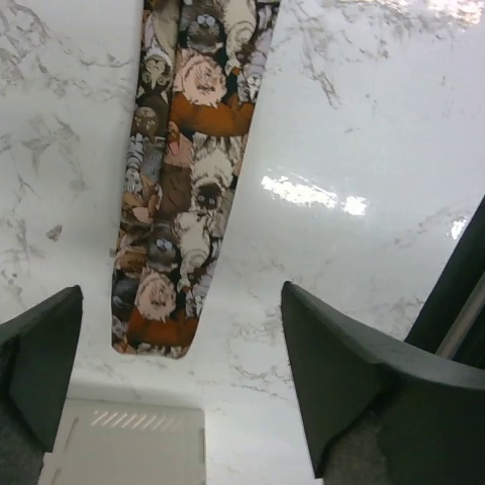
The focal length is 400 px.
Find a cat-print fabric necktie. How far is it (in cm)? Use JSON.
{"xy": [204, 47], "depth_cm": 17.4}
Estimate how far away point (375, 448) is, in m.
0.077
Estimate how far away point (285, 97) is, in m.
0.189
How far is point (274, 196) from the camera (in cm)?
20.8
